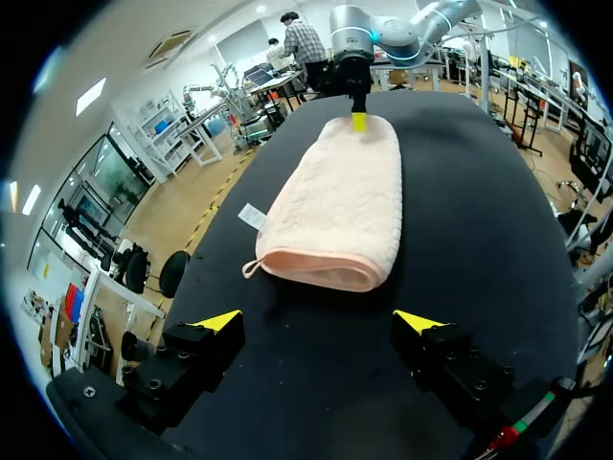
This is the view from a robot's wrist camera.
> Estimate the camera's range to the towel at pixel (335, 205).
Approximately 267 mm
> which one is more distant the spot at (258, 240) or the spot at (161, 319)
The spot at (161, 319)
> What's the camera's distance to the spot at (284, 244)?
Approximately 233 mm
